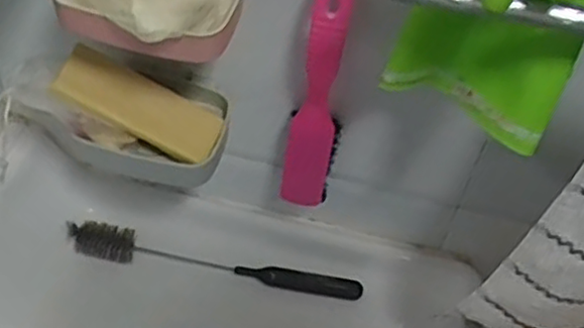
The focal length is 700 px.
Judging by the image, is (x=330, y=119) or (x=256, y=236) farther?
(x=256, y=236)

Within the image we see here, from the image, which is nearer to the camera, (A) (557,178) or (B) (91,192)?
(A) (557,178)

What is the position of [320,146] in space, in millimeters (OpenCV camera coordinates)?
(24, -15, 594)

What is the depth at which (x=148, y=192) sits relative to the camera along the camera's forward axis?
703 mm

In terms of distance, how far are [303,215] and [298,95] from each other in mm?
162

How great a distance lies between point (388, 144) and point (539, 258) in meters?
0.189

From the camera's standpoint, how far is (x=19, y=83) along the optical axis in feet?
1.766

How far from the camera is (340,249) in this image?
2.305ft

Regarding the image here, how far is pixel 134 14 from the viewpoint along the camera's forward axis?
17.04 inches

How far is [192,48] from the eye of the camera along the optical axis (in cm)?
45.9

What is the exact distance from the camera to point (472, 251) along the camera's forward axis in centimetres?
69.3

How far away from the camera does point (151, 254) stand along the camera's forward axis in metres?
0.686

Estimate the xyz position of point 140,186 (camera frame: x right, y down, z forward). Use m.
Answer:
(-0.152, 0.022, 0.703)

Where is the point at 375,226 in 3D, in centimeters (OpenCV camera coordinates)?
(8.3, 6.2, 69.9)

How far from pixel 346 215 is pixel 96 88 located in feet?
0.922

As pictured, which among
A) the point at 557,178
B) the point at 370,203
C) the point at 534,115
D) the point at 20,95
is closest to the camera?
the point at 534,115

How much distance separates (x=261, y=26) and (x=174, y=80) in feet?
0.310

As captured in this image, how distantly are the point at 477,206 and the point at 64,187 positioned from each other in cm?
40.0

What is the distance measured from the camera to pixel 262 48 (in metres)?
0.553

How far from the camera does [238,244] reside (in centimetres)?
69.3

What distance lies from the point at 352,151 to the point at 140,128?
0.638 ft

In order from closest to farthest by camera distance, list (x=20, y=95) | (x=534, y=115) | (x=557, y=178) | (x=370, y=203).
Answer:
(x=534, y=115), (x=20, y=95), (x=557, y=178), (x=370, y=203)
